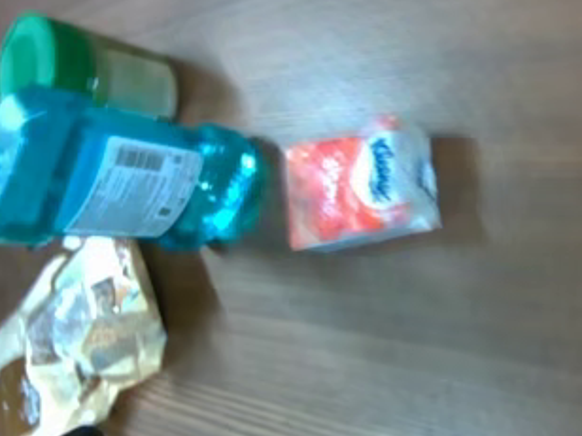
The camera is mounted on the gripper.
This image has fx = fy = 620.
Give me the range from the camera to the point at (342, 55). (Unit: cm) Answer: 33.3 cm
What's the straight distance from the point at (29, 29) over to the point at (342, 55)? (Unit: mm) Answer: 181 mm
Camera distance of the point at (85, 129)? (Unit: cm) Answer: 29.6 cm
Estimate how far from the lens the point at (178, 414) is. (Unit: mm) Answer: 403 mm
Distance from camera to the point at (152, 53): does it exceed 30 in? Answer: No
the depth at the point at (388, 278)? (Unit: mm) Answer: 303 mm
